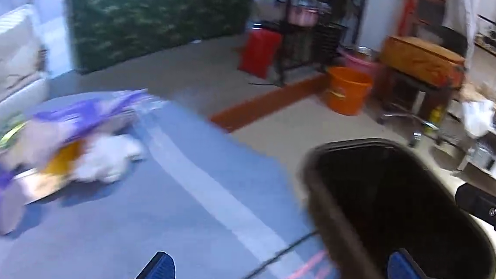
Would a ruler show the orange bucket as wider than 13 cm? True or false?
True.
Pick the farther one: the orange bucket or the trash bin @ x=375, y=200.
The orange bucket.
